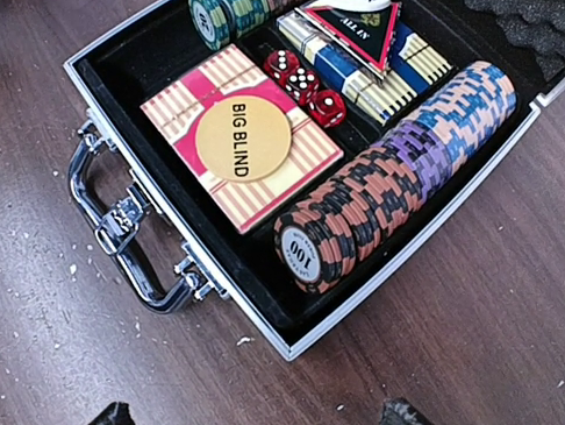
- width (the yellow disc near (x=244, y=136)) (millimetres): 47
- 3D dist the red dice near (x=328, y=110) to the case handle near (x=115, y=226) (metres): 0.126
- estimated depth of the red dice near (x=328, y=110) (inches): 8.1
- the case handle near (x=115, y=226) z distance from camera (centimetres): 18.6
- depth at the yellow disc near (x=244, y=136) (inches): 7.5
